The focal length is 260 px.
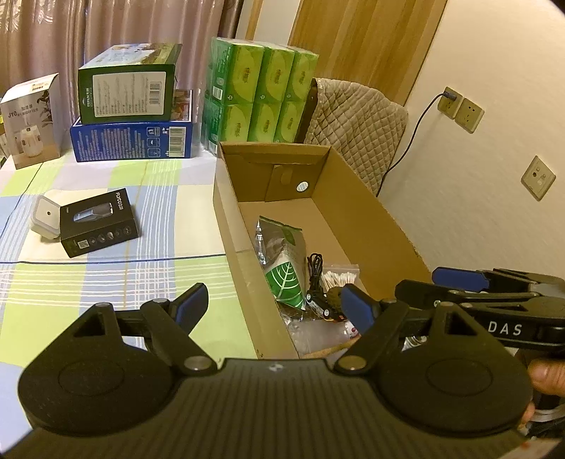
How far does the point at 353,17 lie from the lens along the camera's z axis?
0.550 meters

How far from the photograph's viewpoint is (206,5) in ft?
3.149

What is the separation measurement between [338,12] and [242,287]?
0.722m

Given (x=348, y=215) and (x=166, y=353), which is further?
(x=348, y=215)

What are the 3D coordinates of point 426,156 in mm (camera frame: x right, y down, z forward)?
(521, -233, 779)

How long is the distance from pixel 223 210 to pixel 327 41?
580mm

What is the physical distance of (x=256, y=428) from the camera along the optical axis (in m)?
0.040

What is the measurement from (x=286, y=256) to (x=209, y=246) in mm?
131

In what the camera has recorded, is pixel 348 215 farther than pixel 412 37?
No

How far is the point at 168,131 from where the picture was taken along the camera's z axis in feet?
1.612

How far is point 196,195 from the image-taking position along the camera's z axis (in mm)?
483

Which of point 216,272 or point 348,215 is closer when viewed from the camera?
point 216,272

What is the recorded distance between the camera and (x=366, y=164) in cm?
89.3

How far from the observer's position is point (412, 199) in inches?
33.84

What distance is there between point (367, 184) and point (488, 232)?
1.604ft

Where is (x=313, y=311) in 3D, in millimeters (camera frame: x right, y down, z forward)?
(48, 110, 318)

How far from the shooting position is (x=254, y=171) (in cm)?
44.8
